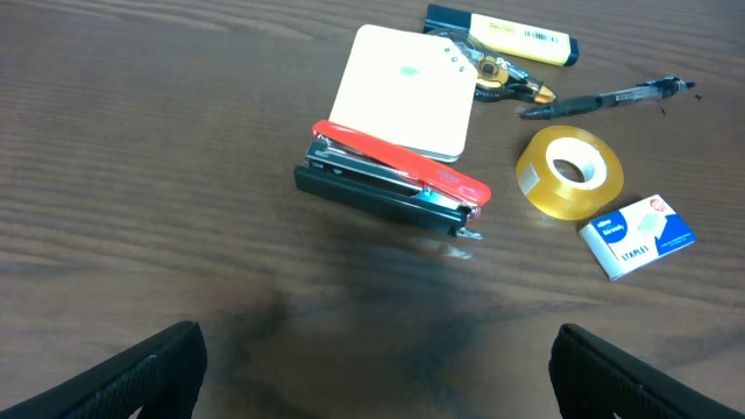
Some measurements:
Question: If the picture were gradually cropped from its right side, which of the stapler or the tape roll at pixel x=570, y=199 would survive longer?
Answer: the stapler

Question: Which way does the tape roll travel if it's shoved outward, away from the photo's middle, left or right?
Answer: right

